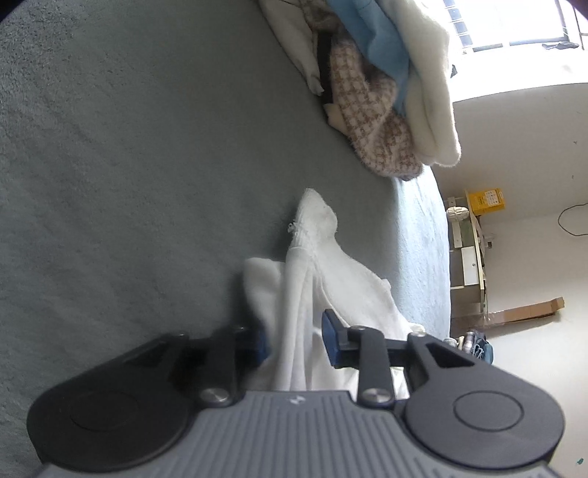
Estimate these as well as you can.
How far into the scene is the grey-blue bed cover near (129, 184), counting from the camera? Maybe 100 mm.
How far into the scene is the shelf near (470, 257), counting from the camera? Maybe 1548 mm.
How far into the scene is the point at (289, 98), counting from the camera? Maybe 211 mm.
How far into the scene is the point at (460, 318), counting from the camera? Maybe 1721 mm.
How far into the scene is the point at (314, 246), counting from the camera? Maybe 166 mm.
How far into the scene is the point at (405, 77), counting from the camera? Maybe 256 mm.
